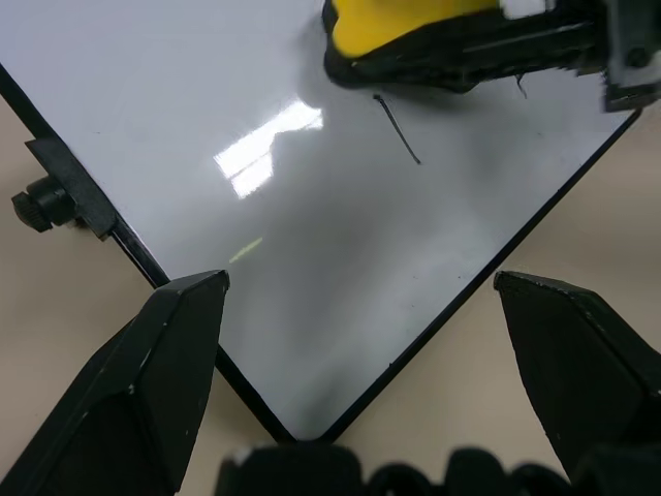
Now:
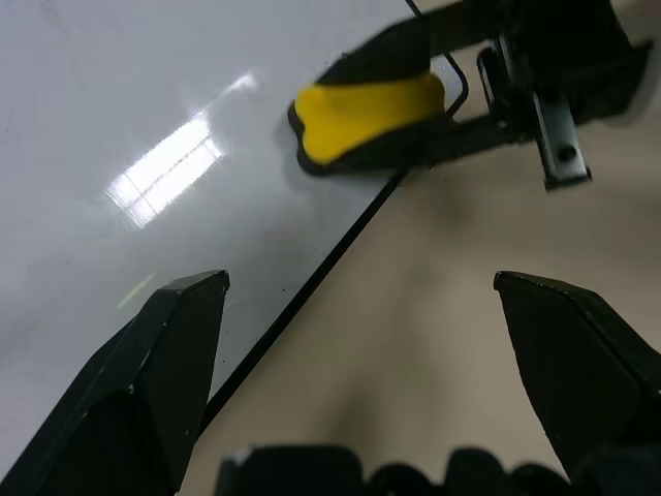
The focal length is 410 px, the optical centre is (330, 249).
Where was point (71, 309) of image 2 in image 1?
[276, 285]
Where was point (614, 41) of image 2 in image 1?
out of view
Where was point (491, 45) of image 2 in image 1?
out of view
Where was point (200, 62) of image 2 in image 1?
hidden
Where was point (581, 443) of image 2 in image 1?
on the gripper
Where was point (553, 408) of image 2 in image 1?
on the gripper
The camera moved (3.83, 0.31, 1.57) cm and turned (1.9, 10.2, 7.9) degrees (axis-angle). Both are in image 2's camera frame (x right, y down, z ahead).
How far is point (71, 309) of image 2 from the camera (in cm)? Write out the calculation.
In image 1: (276, 285)
Lens distortion: small
With the camera's turn undone = (276, 285) rotated by (-1.9, -10.2, -7.9) degrees = (206, 313)
Shift in x = 206 - 71 = 135 px
Pixels from centre = 206 - 330 = -124 px
Depth = (focal length × move right - pixels from centre × move ahead) / shift = (410 × 3.83 - (-124) × 1.57) / 135 = (1570.3 - (-194.68)) / 135 = 1764.98 / 135 = 13.1 cm
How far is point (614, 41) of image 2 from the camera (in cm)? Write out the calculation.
In image 1: out of view, so can't triangulate
Estimated depth ≈ 12.1 cm
